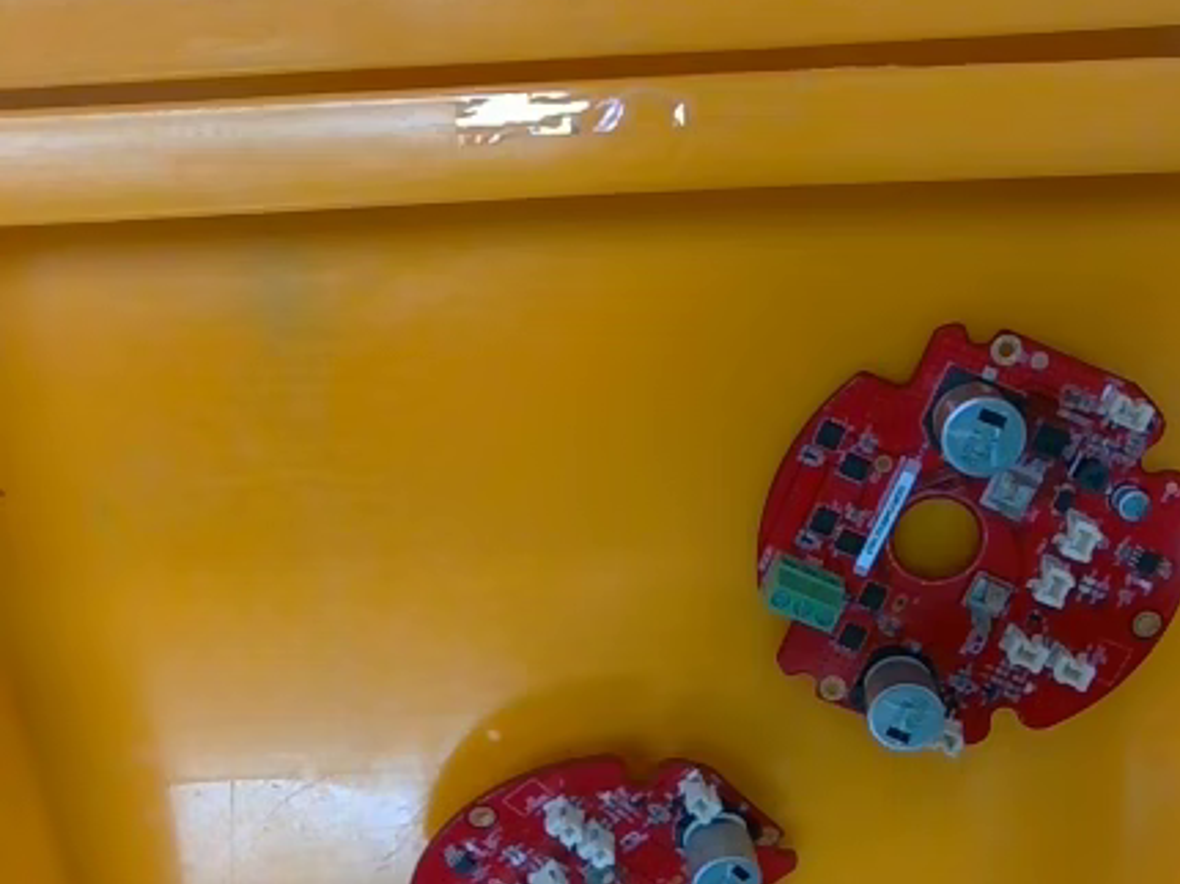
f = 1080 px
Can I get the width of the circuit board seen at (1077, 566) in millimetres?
~91 mm.
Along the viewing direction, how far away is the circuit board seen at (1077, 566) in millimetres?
~229 mm.
